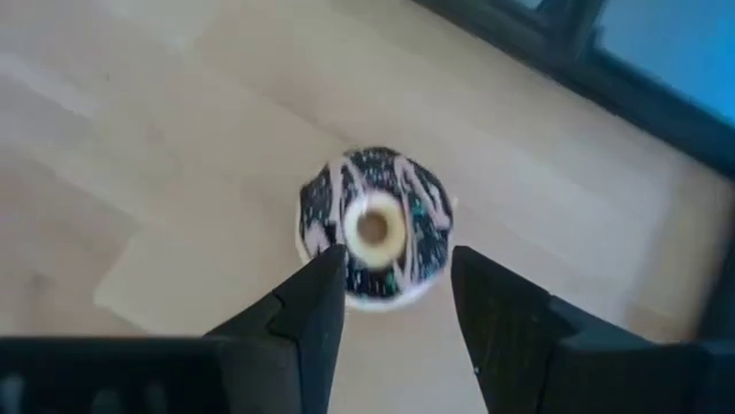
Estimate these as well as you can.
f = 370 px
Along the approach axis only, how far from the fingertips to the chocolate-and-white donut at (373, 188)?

8.2 centimeters

